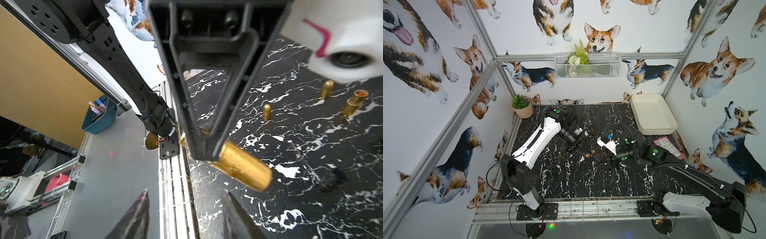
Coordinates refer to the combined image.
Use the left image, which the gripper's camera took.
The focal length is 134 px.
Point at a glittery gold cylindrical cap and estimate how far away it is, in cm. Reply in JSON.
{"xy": [242, 165], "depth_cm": 7.9}
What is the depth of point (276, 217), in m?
0.258
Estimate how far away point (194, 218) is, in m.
0.327
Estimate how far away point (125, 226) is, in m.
0.063
